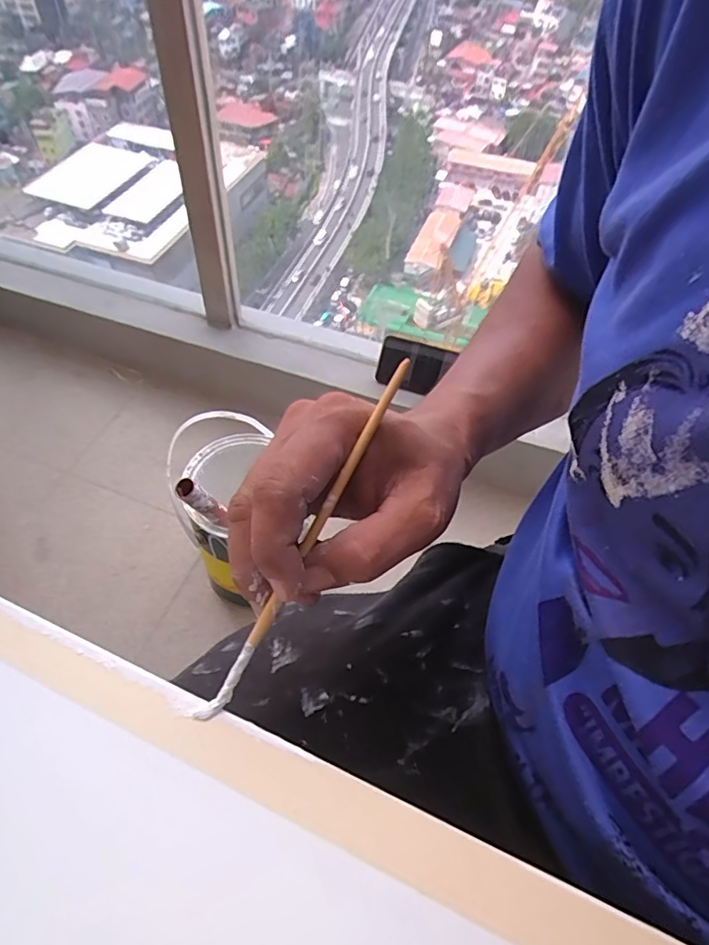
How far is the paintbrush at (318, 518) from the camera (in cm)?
21.7
